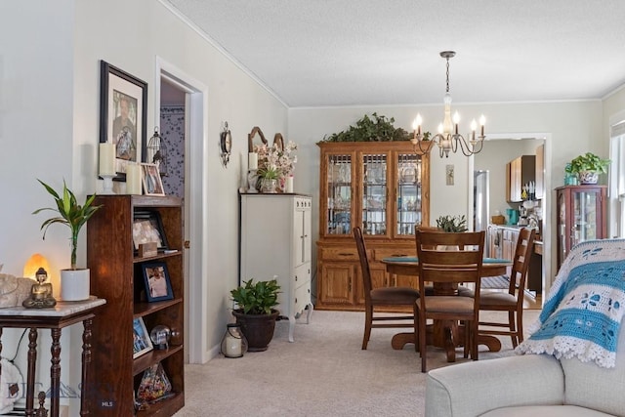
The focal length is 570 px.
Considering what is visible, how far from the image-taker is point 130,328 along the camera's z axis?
2693 millimetres

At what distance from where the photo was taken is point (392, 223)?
6750 millimetres

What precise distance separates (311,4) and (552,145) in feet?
14.2

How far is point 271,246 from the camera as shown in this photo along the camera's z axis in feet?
17.1

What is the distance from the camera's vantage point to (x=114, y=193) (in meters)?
2.88

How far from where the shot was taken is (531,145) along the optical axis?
10328 mm

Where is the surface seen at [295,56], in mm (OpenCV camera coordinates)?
(-146, -1306, 4887)

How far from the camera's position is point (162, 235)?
3.29 metres

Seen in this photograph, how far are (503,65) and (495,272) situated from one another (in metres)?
2.02

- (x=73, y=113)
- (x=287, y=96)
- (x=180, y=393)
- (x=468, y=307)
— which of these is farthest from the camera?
(x=287, y=96)

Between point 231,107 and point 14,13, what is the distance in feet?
7.85

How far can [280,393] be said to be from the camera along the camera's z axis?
362 cm

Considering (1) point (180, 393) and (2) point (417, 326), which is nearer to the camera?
(1) point (180, 393)

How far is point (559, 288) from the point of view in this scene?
7.77ft

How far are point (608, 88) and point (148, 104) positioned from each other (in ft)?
16.5

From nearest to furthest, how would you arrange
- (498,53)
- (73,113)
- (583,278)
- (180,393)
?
(583,278) < (73,113) < (180,393) < (498,53)

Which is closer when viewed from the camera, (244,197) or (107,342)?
(107,342)

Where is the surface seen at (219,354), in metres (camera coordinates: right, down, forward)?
(-0.76, 1.19, 4.63)

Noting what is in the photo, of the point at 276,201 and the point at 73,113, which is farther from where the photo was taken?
the point at 276,201

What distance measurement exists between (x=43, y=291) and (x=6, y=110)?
96 cm

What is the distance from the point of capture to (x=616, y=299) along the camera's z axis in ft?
6.68

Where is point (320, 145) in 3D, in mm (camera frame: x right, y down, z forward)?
(101, -758, 6910)

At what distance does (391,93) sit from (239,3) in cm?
313
